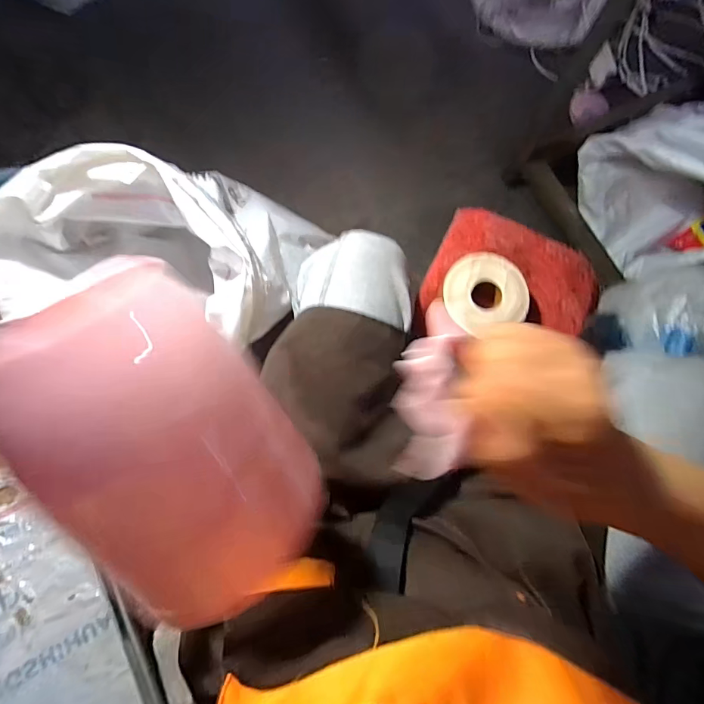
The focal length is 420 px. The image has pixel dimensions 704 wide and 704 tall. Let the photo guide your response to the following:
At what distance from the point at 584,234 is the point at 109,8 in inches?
54.40

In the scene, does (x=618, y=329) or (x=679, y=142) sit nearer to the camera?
(x=618, y=329)

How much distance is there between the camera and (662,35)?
106.8cm

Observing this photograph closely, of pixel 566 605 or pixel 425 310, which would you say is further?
pixel 425 310

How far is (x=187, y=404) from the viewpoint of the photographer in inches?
9.75

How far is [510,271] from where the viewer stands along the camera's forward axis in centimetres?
48.7

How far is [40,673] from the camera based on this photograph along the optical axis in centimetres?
64.6

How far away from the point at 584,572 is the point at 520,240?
0.37 metres

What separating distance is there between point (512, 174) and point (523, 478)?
2.966 feet

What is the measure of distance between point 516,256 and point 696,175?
0.43 m

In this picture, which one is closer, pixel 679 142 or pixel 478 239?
pixel 478 239

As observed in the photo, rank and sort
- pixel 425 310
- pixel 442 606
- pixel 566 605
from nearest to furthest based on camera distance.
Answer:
pixel 442 606 < pixel 566 605 < pixel 425 310

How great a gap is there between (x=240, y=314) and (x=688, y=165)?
0.77 meters

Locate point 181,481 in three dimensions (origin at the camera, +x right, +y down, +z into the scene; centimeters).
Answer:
(-9.3, 6.9, 24.6)

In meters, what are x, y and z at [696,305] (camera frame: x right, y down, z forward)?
(0.472, -0.066, 0.553)

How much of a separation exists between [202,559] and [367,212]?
2.774 ft

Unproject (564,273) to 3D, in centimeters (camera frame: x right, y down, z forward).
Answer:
(27.0, -10.2, 51.6)

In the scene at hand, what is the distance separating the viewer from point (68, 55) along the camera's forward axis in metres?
1.15

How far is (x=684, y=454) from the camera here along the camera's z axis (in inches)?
16.83

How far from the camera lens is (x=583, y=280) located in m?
0.51

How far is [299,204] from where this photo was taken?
40.52 inches

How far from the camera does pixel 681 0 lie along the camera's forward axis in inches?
40.59

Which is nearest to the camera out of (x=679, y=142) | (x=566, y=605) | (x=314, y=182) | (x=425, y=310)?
(x=566, y=605)
